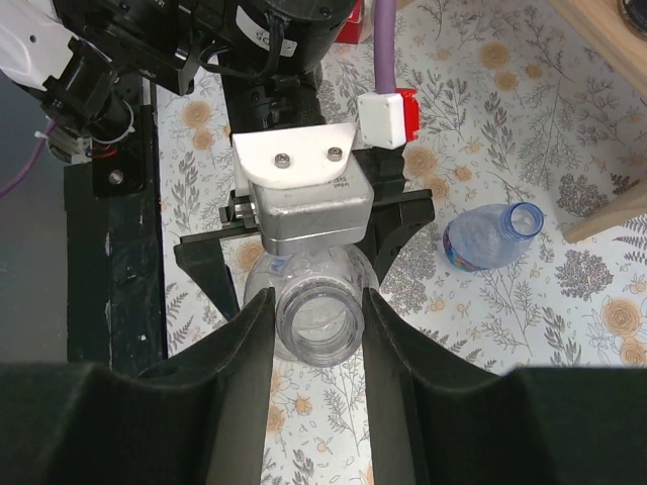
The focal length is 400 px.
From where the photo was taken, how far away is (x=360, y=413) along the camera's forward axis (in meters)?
0.439

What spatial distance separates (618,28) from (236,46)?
0.273 meters

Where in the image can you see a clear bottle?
(319, 318)

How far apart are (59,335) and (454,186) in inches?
20.47

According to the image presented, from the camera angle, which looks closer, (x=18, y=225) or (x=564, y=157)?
(x=564, y=157)

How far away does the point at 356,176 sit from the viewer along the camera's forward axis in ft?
0.478

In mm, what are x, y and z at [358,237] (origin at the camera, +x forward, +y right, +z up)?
(157, 14, 4)

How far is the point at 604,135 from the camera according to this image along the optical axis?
48.7 cm

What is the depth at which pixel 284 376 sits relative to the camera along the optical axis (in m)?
0.454

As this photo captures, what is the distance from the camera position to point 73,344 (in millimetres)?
480

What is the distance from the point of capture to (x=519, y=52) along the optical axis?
521 millimetres

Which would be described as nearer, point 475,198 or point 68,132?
point 475,198

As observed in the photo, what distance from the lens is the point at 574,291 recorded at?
1.476 ft

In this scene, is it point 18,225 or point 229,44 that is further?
point 18,225

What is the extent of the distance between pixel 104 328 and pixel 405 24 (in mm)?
560

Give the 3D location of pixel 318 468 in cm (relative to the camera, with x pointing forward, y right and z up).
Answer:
(43.0, -0.5, -24.1)

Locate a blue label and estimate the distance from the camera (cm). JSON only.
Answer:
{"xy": [460, 262], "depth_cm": 42.1}

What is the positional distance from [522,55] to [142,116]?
0.514m

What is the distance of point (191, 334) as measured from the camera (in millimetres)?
471
